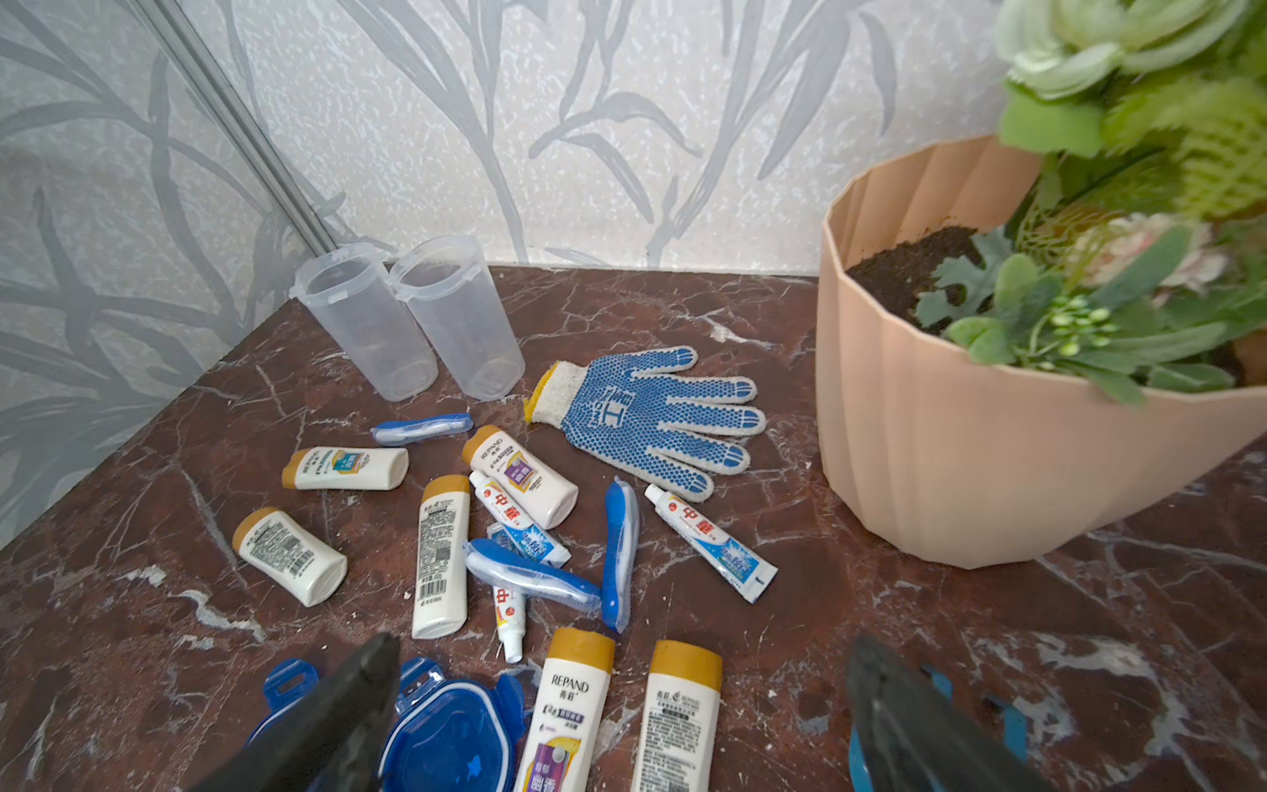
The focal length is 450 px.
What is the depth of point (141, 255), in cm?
58.4
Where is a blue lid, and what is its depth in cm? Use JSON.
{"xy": [459, 727], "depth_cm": 28.3}
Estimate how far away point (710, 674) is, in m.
0.259
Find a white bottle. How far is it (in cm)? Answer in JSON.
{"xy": [683, 683], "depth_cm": 25.5}
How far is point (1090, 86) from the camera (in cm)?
14.5
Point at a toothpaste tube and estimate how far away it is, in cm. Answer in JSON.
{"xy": [746, 570], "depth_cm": 30.6}
